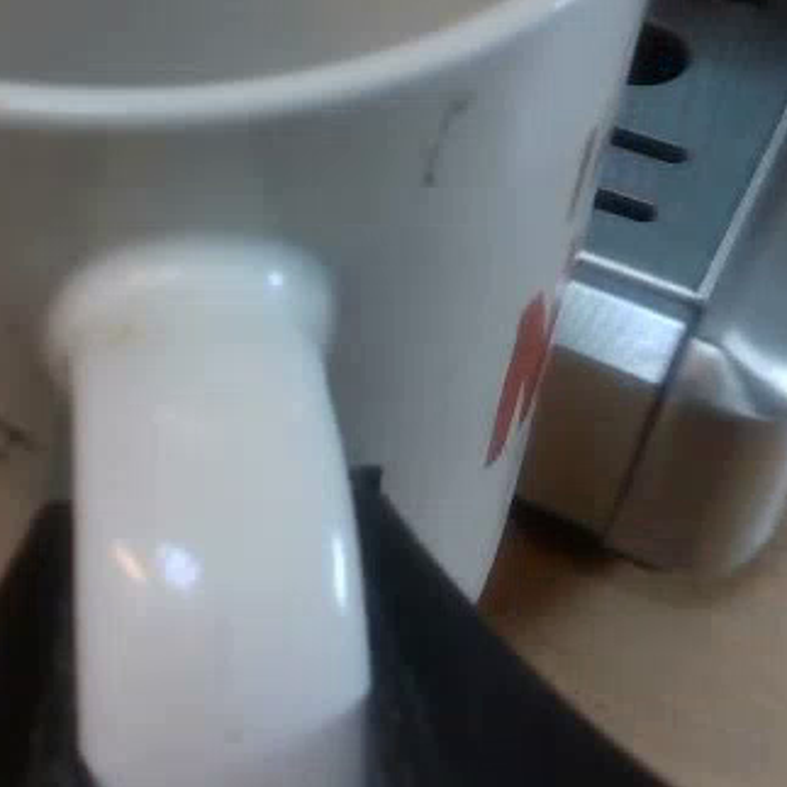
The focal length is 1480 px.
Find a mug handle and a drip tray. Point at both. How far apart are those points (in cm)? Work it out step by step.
Mug handle: at (218, 559), depth ≈ 8.6 cm
Drip tray: at (785, 93), depth ≈ 28.1 cm
Difference across the image ≈ 12.2 cm
Depth difference = 28.1 - 8.6 = 19.5 cm
Straight-line distance = √(difference across the image² + depth difference²) = √(12.2² + 19.5²) = 23.0 cm
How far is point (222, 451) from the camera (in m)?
0.092
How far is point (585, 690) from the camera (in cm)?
26.4
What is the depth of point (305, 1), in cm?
17.8
